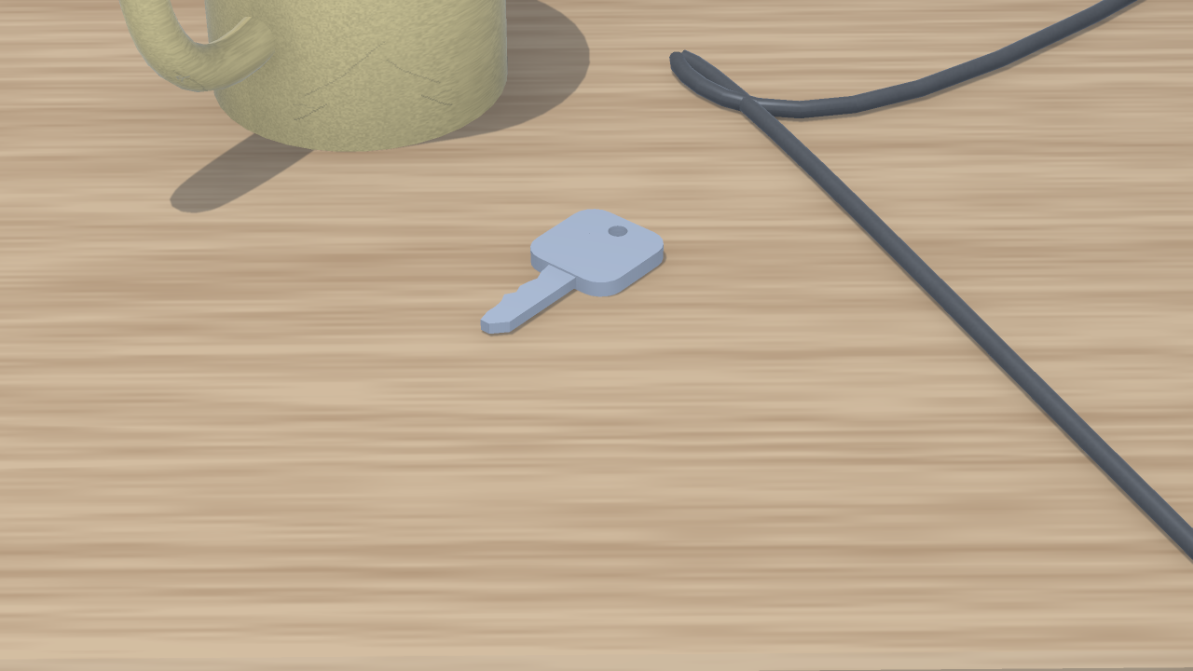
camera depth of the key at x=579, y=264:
519mm
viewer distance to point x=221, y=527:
458mm
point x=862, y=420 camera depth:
483mm
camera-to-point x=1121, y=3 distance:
609mm
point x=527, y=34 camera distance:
603mm
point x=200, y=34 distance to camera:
603mm
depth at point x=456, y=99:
564mm
